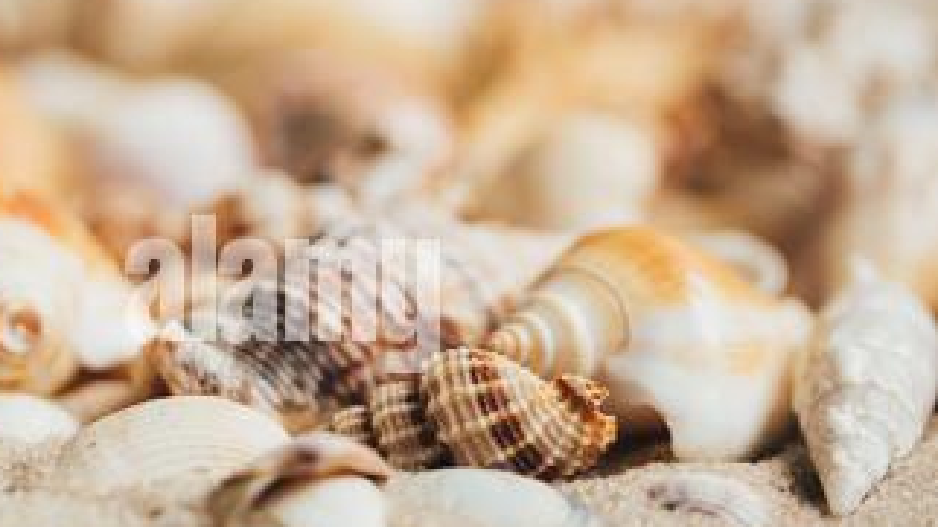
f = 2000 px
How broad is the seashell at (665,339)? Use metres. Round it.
approx. 0.02 m
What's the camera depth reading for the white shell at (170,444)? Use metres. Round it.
approx. 0.21 m
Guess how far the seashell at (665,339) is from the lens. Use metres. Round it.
approx. 0.22 m
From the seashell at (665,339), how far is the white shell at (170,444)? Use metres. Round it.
approx. 0.06 m
